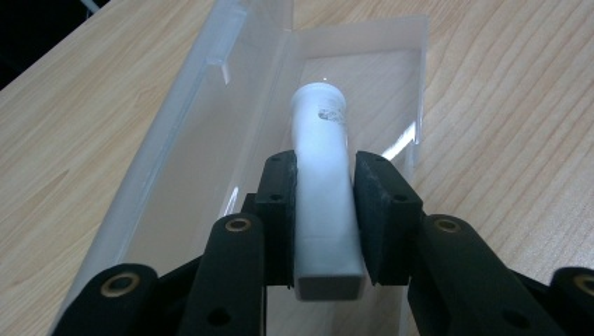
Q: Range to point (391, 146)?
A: 13.9 cm
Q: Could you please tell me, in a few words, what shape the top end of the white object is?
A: Rounded, like a cylinder.
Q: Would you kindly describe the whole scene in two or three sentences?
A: A black gripper has its two fingers on either side of a long white object. Beneath it, a translucent plastic container rests on a light wood-grain surface. The top left corner of the view is dark.
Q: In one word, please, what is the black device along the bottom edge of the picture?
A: Gripper
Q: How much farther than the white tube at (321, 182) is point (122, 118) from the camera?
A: 12.0 cm
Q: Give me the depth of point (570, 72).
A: 12.9 cm
